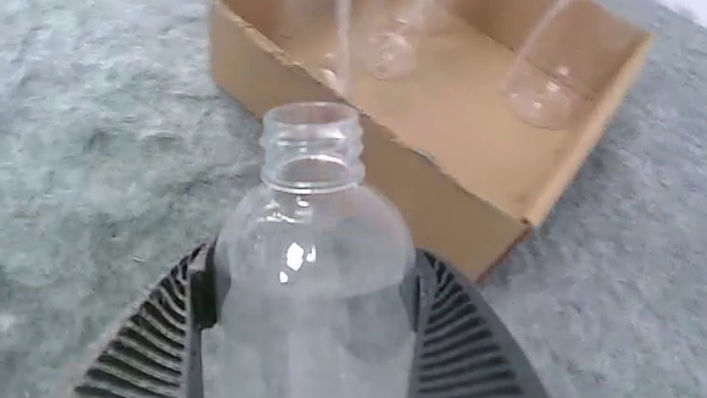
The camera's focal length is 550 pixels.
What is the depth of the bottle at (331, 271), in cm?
11.7
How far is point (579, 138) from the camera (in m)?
0.229
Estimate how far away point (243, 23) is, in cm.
22.3
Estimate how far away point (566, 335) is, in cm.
22.1
